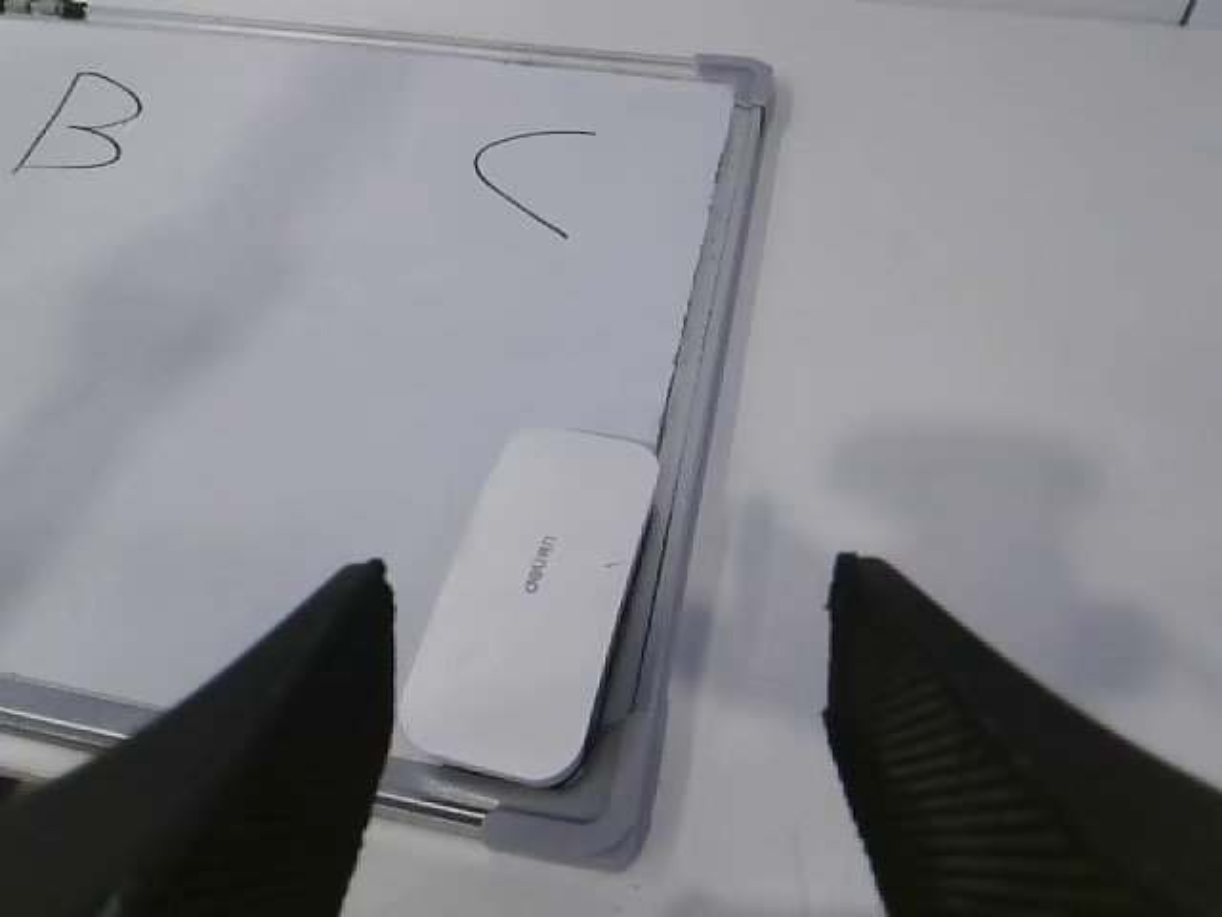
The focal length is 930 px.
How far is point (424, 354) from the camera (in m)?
0.434
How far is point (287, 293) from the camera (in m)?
0.460
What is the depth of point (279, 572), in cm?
36.8
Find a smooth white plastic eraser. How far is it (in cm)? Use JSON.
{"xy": [503, 688], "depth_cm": 30.6}
